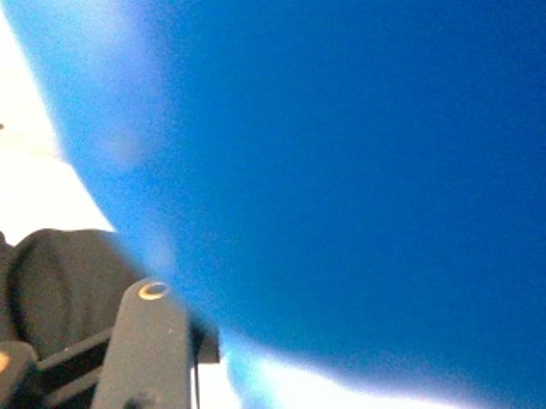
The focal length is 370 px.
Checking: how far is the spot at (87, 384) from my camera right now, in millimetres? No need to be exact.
66 millimeters
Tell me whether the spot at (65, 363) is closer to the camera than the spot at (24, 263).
yes
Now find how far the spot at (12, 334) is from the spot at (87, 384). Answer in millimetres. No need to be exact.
272 millimeters
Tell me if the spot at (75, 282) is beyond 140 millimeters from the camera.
yes
